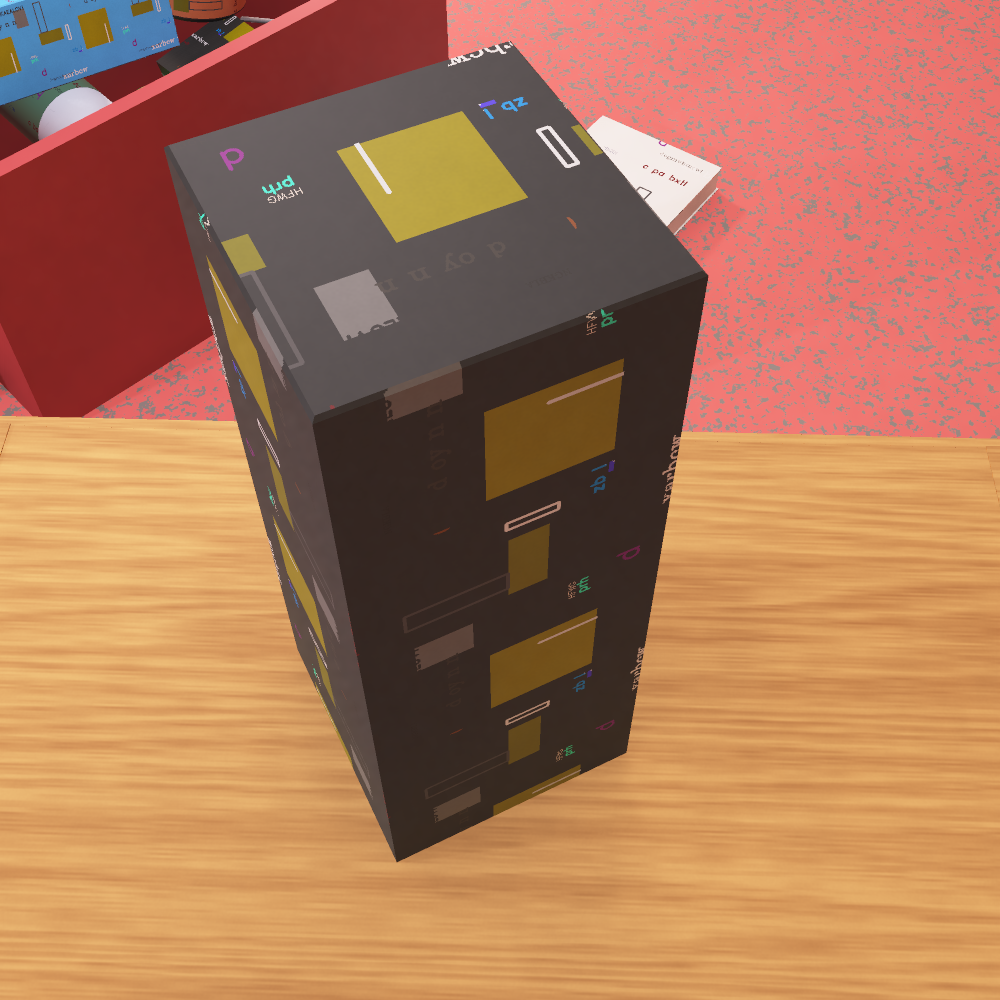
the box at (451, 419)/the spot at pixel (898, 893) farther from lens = spot at pixel (898, 893)
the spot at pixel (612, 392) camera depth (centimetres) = 22.6
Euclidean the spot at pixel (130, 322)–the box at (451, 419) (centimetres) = 78.2
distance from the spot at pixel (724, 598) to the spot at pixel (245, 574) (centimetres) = 14.6
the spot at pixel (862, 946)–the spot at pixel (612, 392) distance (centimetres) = 18.4
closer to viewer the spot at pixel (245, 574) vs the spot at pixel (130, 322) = spot at pixel (245, 574)
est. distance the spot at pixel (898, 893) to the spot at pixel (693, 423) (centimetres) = 63.7
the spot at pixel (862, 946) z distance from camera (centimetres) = 33.0
